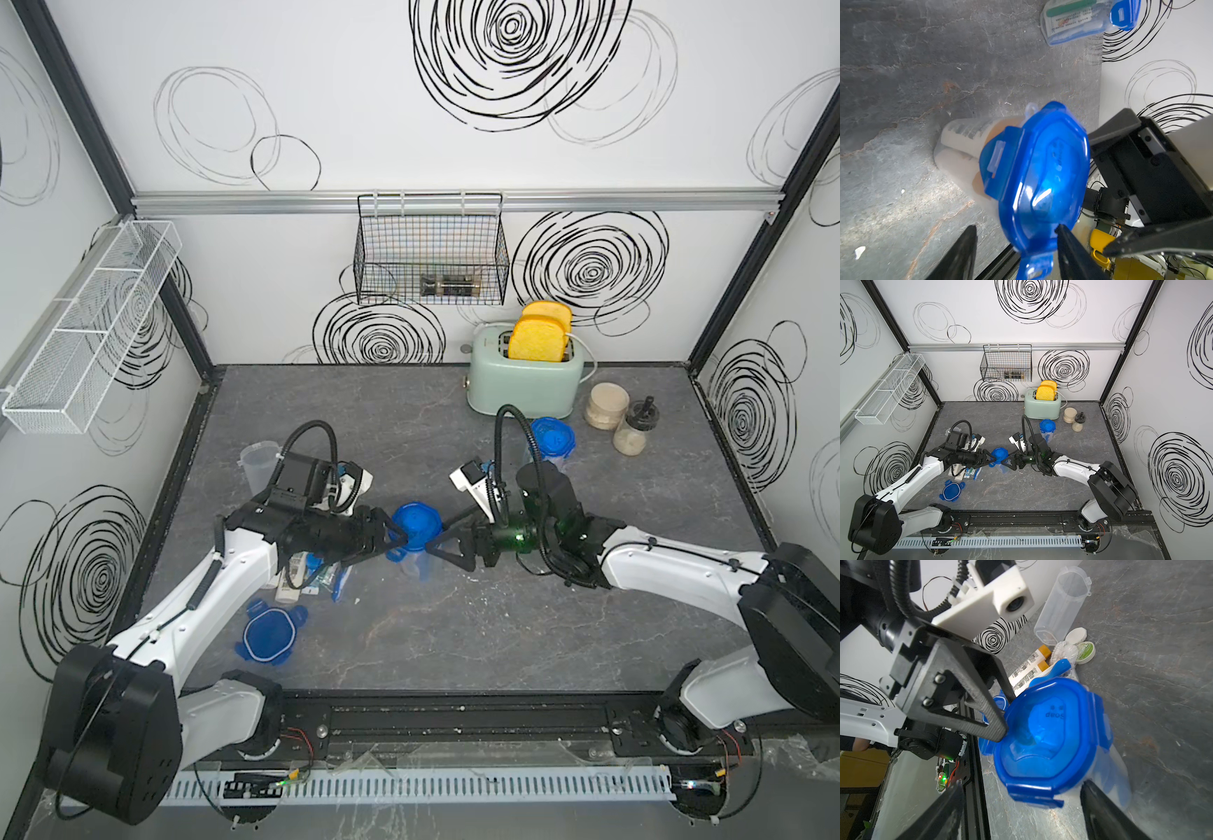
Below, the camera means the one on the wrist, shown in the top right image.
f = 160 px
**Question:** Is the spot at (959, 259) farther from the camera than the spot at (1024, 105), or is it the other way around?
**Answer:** The spot at (1024, 105).

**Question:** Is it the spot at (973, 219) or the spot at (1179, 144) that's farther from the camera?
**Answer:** The spot at (973, 219).

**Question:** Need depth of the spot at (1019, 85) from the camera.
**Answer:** 277 mm.

